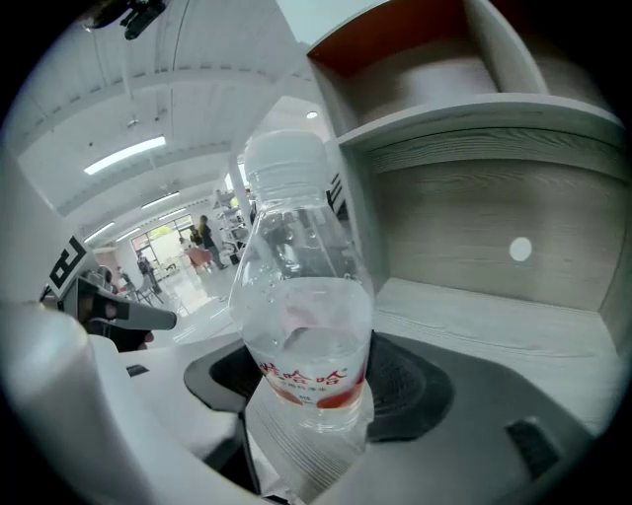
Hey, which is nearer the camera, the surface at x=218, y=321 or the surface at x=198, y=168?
surface at x=218, y=321

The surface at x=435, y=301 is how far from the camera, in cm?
26

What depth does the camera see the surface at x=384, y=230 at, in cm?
35

